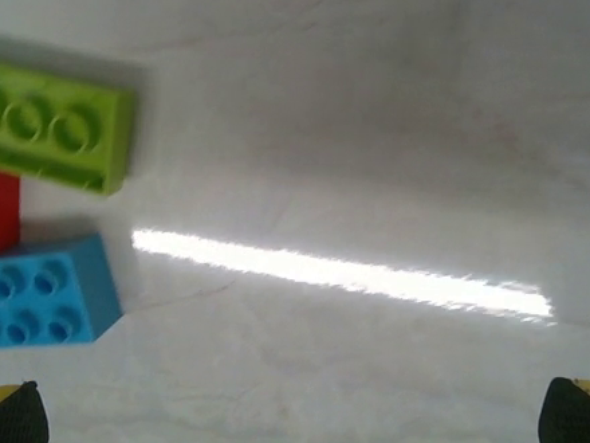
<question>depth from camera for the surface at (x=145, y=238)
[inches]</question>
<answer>Approximately 6.9 inches</answer>
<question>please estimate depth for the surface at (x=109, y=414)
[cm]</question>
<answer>Approximately 20.0 centimeters</answer>
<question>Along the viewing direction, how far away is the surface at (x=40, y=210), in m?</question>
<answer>Approximately 0.180 meters</answer>
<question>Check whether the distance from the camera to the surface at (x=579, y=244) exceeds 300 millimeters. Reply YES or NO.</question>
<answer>NO</answer>
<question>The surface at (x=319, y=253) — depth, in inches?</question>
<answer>Approximately 6.4 inches</answer>
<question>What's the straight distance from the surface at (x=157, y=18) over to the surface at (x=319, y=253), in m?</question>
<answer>Approximately 0.085 meters</answer>
